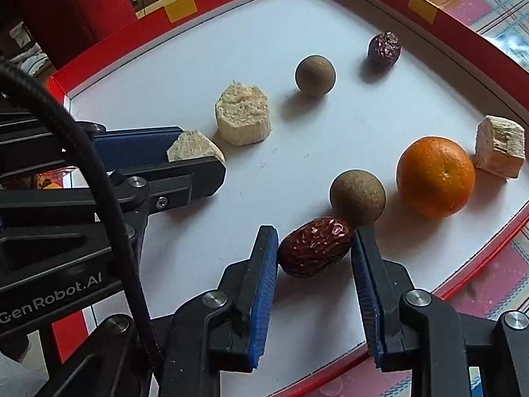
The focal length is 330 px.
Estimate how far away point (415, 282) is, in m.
0.122
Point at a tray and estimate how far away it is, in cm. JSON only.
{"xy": [248, 27], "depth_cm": 23.2}
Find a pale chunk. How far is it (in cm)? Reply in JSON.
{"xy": [499, 147], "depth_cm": 12.8}
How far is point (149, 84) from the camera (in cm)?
20.9
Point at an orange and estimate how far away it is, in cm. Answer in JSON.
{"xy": [434, 178], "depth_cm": 11.8}
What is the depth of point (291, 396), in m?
0.082
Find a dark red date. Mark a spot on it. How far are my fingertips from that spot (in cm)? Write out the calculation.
Where the fingertips would meet: at (311, 245), depth ≈ 12.9 cm
Dark red date: at (319, 243), depth ≈ 11.4 cm
Ahead = object depth − fingertip depth = 11.4 − 12.9 = -1.5 cm
Right of the fingertips ≈ 0.3 cm
Down from the fingertips ≈ -0.5 cm
Distance = √(ahead² + right² + down²) = √((-1.5)² + 0.3² + (-0.5)²) = 1.6 cm
